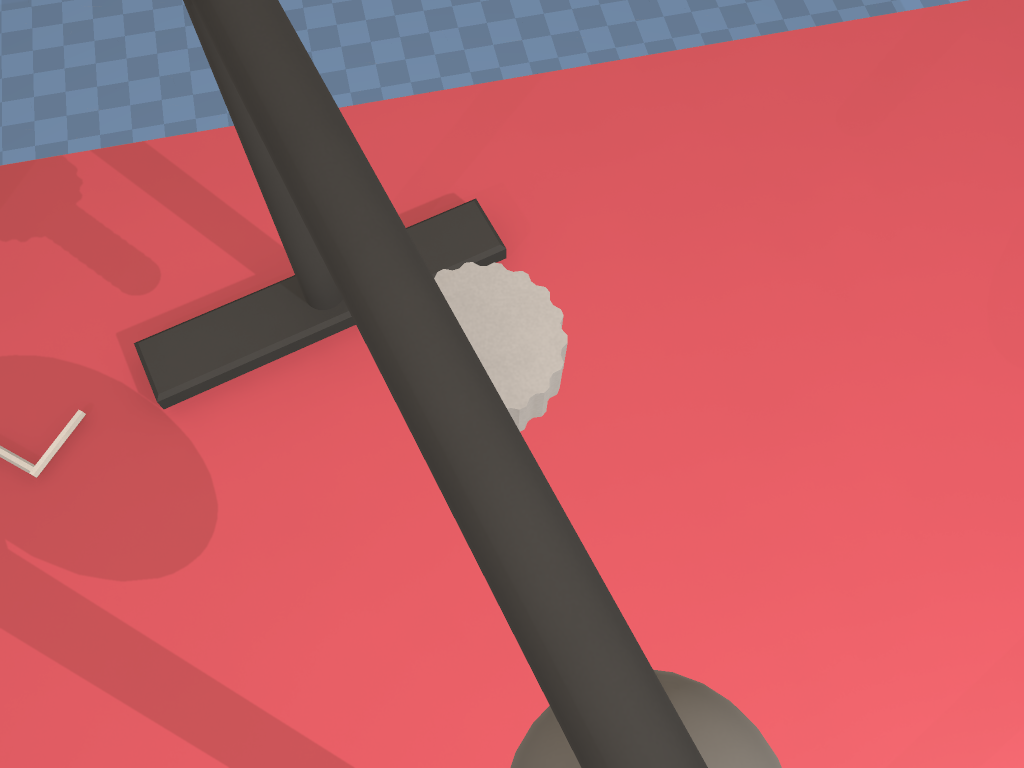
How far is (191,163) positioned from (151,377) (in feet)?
0.38

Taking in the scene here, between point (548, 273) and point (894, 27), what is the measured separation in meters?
0.23

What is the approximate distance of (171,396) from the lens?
0.36 meters

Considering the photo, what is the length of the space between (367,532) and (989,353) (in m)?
0.28

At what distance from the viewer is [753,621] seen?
339 millimetres

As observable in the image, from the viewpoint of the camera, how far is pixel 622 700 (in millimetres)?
133

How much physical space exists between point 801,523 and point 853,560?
0.02 meters

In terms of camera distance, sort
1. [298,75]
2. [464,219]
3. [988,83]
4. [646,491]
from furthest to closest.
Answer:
1. [988,83]
2. [464,219]
3. [646,491]
4. [298,75]

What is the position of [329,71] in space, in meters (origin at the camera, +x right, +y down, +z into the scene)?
(-0.307, -0.525, 1.490)

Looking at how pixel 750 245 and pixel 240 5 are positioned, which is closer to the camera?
pixel 240 5

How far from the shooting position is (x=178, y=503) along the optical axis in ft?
1.16

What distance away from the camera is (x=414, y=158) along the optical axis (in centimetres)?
42.3

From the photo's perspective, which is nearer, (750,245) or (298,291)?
(298,291)

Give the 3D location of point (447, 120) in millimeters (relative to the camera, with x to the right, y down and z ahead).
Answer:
(-31, -128, 432)

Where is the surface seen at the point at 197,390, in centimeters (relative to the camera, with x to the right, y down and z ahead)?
(-13.0, 0.3, 36.7)

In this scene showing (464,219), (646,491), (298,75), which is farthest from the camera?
(464,219)

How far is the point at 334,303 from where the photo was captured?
0.37m

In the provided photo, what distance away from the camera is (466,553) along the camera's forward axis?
13.67 inches

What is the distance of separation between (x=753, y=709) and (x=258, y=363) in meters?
0.24

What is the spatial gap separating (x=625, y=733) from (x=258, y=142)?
0.21m

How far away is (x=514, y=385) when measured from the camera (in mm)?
190

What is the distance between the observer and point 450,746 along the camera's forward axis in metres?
0.32

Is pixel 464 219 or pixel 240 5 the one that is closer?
pixel 240 5
